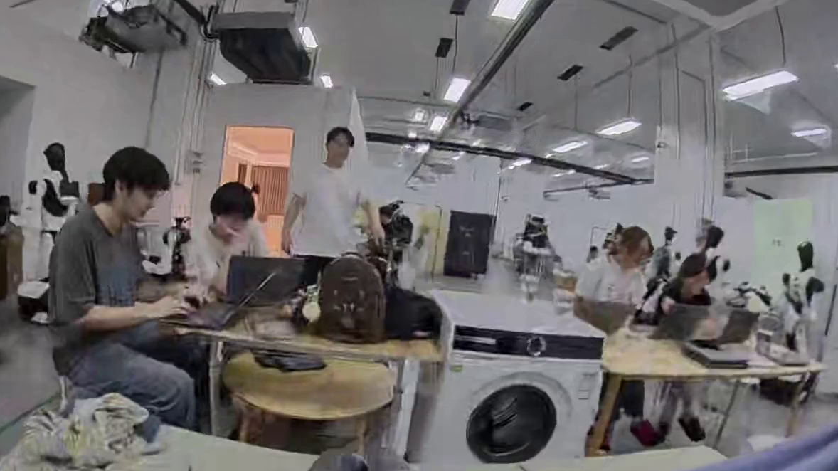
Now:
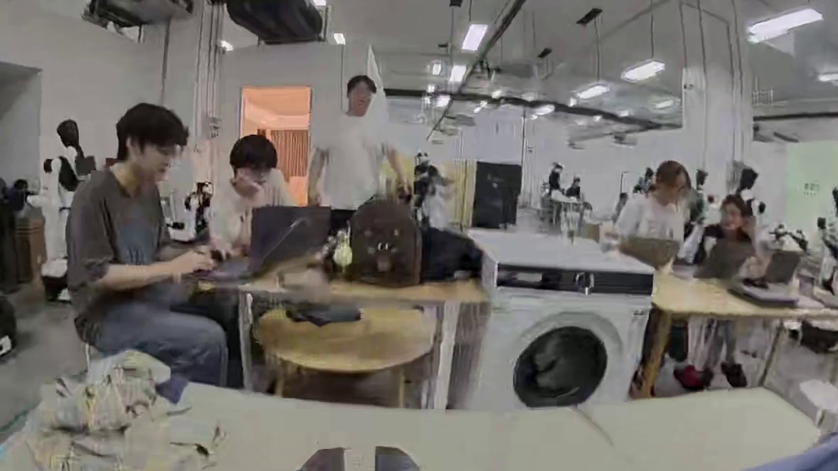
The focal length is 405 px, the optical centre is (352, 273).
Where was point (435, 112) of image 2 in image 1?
[414, 158]
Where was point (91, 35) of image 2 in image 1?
[85, 56]
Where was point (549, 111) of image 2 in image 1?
[526, 163]
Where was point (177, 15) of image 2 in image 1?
[171, 46]
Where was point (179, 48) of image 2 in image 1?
[170, 79]
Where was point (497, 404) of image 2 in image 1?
[451, 457]
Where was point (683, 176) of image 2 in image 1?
[646, 242]
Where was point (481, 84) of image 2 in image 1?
[460, 134]
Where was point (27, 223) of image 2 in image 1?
[6, 240]
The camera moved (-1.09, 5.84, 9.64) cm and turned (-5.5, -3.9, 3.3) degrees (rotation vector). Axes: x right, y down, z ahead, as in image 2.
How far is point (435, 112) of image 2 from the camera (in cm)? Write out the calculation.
Same point in image 1: (414, 158)
Lens distortion: too large to triangulate
Estimated depth ≈ 715.9 cm
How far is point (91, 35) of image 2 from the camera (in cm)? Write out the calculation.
Same point in image 1: (85, 56)
Lens distortion: too large to triangulate
Estimated depth ≈ 382.2 cm
